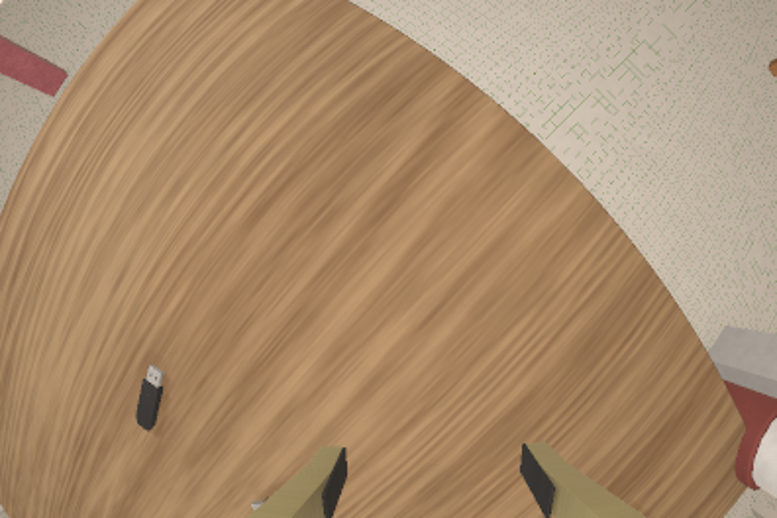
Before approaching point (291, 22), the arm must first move 9.6 cm left and 26.3 cm up.
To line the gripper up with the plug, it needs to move 19.8 cm left.
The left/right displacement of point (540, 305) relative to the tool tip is 6.8 cm right.
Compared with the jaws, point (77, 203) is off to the left.
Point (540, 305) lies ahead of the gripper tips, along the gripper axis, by 8.5 cm.
